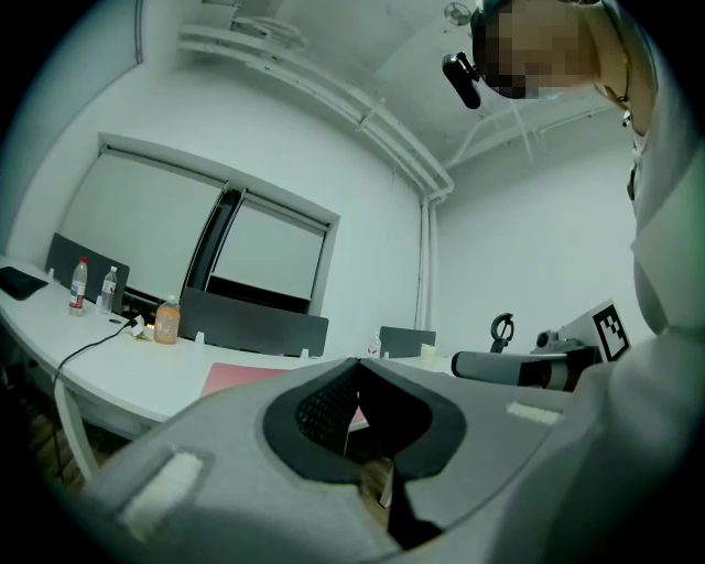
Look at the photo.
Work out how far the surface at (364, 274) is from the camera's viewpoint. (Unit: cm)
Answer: Close to 128.5 cm.
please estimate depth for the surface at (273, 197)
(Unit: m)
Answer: Roughly 1.060 m.
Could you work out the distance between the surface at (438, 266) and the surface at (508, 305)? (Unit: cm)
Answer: It's about 88.3 cm.
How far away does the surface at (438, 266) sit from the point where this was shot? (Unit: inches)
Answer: Estimated at 73.5 in.
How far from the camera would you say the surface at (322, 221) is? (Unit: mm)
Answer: That's 1315 mm.
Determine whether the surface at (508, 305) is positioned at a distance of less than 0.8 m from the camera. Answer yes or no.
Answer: no
